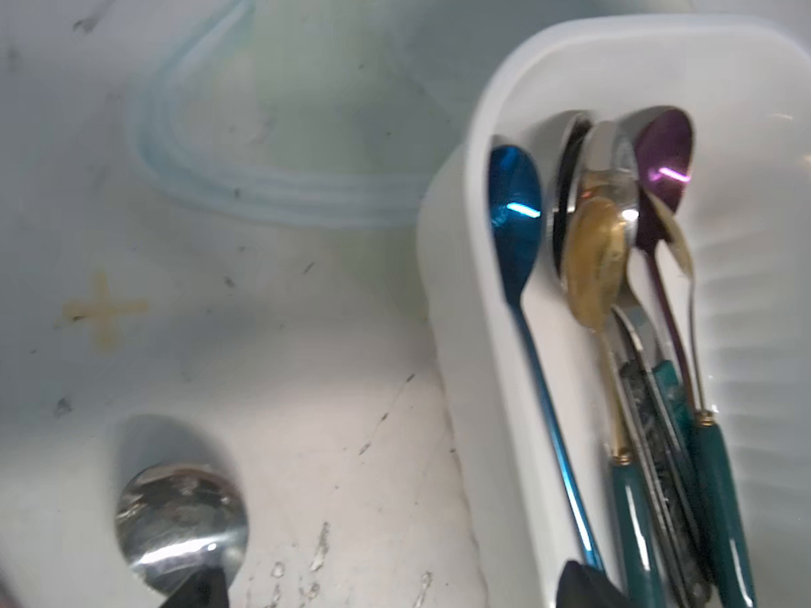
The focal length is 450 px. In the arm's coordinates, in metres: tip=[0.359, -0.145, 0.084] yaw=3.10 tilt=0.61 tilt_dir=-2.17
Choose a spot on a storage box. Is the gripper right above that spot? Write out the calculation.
Storage box: at (795, 374)
Spot straight below the gripper: (326, 464)
Offset right in the picture ≈ 0.191 m
Offset up in the picture ≈ 0.026 m
Picture right, in the arm's axes = (cos(yaw), sin(yaw)) = (cos(3.10), sin(3.10)) = (-0.999, 0.042)
Picture up, in the arm's axes = (-sin(yaw), cos(yaw)) = (-0.042, -0.999)
Move = offset right × picture right + offset up × picture up = 0.191 × (-0.999, 0.042) + 0.026 × (-0.042, -0.999) = (-0.192, -0.018) m
Target = tip + move = (0.359, -0.145) + (-0.192, -0.018) = (0.167, -0.163) m
Length of the move = √((-0.192)² + (-0.018)²) = 0.193 m
Lined up (within 0.02 m)? 0.193 ≥ 0.02, so no
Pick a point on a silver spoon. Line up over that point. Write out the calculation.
Silver spoon: at (179, 521)
Spot straight below the gripper: (326, 464)
Offset right in the picture ≈ -0.046 m
Offset up in the picture ≈ -0.005 m
Picture right, in the arm's axes = (cos(yaw), sin(yaw)) = (cos(3.10), sin(3.10)) = (-0.999, 0.042)
Picture up, in the arm's axes = (-sin(yaw), cos(yaw)) = (-0.042, -0.999)
Move = offset right × picture right + offset up × picture up = -0.046 × (-0.999, 0.042) + (-0.005) × (-0.042, -0.999) = (0.046, 0.003) m
Target = tip + move = (0.359, -0.145) + (0.046, 0.003) = (0.405, -0.142) m
Length of the move = √(0.046² + 0.003²) = 0.046 m
Lined up to begin with (within 0.02 m)? 0.046 ≥ 0.02, so no
